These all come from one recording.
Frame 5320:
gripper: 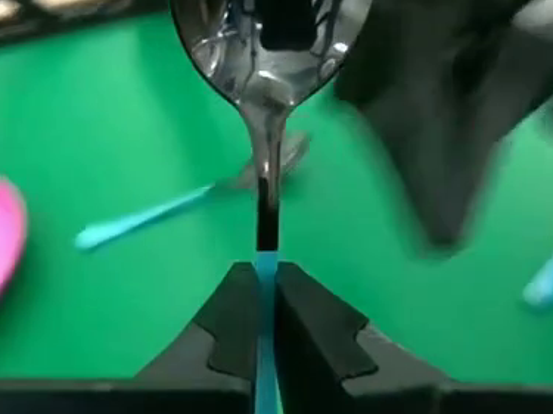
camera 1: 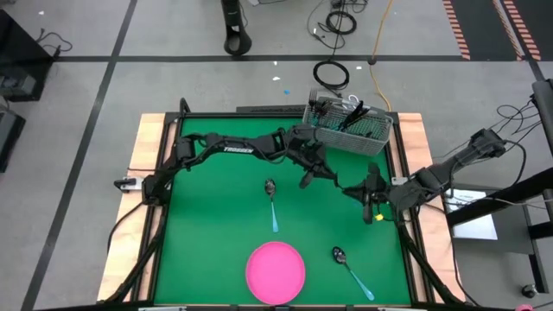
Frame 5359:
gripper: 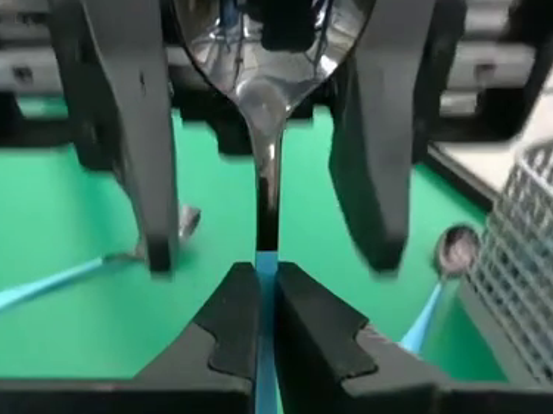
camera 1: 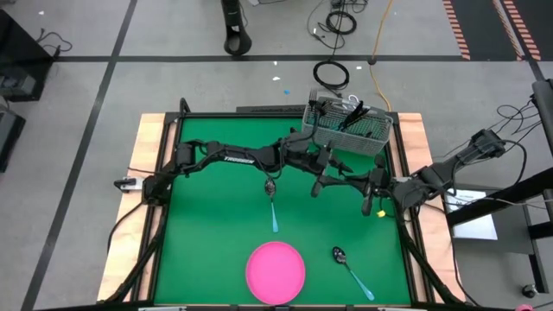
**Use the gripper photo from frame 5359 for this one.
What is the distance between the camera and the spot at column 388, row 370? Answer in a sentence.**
The camera sees the spot at column 388, row 370 at a depth of 63 mm.

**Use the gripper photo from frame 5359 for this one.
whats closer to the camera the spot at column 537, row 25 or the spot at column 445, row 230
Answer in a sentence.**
Between the spot at column 537, row 25 and the spot at column 445, row 230, the one more in the foreground is the spot at column 537, row 25.

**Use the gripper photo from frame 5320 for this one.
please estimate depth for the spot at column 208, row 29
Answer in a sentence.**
From the lens, the spot at column 208, row 29 is about 98 mm away.

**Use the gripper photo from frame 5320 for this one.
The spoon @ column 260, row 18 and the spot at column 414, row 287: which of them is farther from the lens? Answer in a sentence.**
As for the spoon @ column 260, row 18 and the spot at column 414, row 287, the farther away is the spot at column 414, row 287.

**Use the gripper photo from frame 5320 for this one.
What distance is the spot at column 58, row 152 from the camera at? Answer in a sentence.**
The range from the camera to the spot at column 58, row 152 is 441 mm.

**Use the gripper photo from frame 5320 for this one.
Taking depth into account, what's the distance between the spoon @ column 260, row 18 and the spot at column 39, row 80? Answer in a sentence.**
As the crow flies, the spoon @ column 260, row 18 to the spot at column 39, row 80 is 537 mm.

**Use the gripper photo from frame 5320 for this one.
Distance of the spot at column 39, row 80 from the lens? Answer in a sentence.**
The depth of the spot at column 39, row 80 is 541 mm.

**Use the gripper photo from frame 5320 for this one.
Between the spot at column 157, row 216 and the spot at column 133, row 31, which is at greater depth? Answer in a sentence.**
Of the pair the spot at column 157, row 216 and the spot at column 133, row 31, the one farther out is the spot at column 133, row 31.

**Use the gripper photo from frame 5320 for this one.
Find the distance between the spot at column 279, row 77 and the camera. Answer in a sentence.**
The spot at column 279, row 77 has a depth from the camera of 101 mm.

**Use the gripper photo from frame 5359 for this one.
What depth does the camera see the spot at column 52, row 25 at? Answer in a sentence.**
The spot at column 52, row 25 appears at a camera distance of 120 mm.

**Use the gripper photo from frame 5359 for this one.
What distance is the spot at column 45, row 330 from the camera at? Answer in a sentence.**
The camera sees the spot at column 45, row 330 at a depth of 331 mm.

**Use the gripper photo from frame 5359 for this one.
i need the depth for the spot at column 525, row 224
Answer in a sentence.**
The distance between the camera and the spot at column 525, row 224 comes out to 329 mm.

